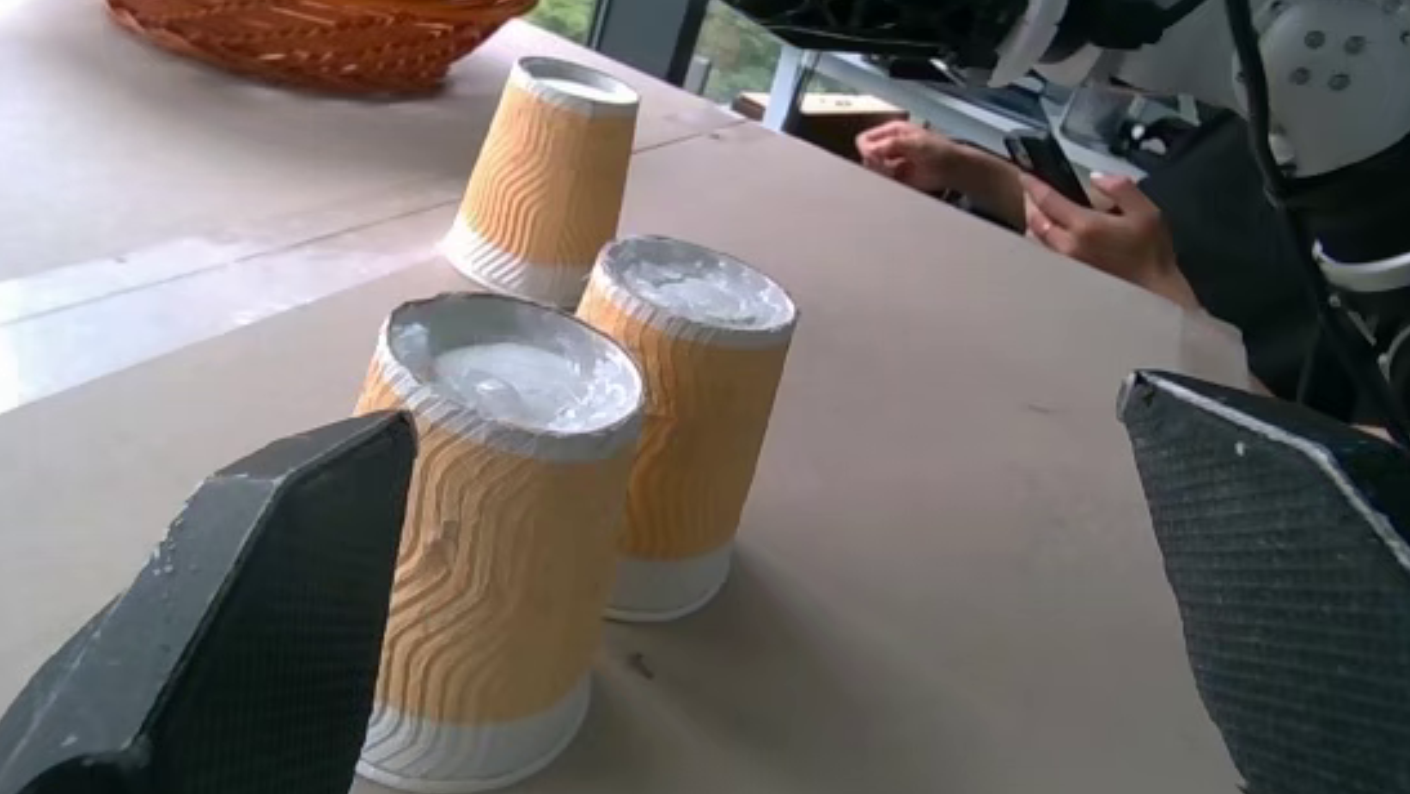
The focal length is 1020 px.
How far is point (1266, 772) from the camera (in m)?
0.078
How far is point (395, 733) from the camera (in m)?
0.201
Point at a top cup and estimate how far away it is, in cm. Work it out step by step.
Location: (537, 220)
Edges: (481, 155), (621, 209)
Apparent size = √((621 − 481)² + (209 − 155)²) = 150 px
Physical size ≈ 5.8 cm
Depth = focal length × physical size ÷ apparent size = 1020 × 5.8 ÷ 150 = 39.4 cm
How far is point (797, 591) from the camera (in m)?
0.297
